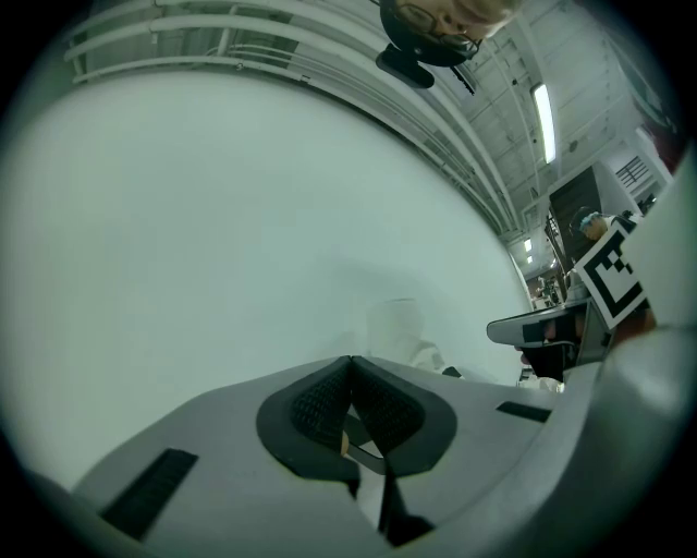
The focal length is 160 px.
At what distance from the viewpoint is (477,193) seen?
5.864 ft

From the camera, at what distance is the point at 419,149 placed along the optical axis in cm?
125.9

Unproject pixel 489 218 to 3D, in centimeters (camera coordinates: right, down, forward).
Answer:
(241.5, -100.3, 222.9)

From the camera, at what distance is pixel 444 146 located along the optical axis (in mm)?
1286

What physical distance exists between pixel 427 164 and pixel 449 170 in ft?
1.263

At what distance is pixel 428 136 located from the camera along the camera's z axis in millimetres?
1212

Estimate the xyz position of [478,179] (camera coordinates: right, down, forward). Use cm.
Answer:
(164.1, -123.6, 157.7)

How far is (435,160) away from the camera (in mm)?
1349

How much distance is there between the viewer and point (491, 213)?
6.836ft

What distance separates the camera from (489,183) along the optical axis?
5.296 feet

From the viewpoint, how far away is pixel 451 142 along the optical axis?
1223mm

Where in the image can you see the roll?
(395, 324)
